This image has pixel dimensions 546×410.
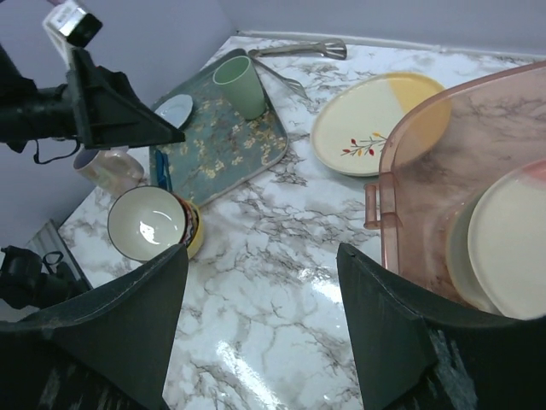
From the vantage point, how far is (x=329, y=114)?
0.567 metres

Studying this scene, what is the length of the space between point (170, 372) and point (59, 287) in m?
0.320

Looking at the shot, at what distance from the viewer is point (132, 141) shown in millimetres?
359

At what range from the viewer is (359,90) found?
56.6 centimetres

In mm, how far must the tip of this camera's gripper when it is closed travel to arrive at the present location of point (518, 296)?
281

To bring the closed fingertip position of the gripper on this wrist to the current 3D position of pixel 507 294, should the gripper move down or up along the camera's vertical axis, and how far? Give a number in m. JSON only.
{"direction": "down", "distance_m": 0.061}

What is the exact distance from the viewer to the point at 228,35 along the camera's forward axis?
983 mm

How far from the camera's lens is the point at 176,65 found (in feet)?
3.006

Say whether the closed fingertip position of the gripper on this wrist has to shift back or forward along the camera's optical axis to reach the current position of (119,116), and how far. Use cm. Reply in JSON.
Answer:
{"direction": "forward", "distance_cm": 20.5}

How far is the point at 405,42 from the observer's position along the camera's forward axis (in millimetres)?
624

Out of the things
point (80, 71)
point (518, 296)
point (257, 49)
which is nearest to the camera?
point (518, 296)

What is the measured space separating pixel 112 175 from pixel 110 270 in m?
0.204

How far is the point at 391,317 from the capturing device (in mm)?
79

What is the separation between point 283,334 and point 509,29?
550mm

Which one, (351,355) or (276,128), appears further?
(276,128)

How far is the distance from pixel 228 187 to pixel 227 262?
0.149 meters

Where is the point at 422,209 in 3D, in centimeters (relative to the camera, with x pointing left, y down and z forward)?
(-19.5, 0.4, 44.1)

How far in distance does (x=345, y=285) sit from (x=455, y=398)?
0.245 ft

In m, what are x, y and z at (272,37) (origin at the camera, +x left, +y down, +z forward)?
(0.007, -0.437, 0.860)

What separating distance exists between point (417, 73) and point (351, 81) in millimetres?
142

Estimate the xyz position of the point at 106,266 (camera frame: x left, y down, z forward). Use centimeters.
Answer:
(34.1, 12.1, 67.1)

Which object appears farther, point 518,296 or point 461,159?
point 461,159

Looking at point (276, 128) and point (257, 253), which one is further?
point (276, 128)

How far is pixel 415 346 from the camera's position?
0.066 m

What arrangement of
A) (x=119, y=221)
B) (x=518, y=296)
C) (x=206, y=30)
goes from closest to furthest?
(x=518, y=296) < (x=119, y=221) < (x=206, y=30)

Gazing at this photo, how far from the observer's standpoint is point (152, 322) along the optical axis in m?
0.105

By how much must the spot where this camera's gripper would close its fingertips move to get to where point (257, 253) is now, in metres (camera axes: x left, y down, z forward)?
(0.022, 0.052, 0.374)
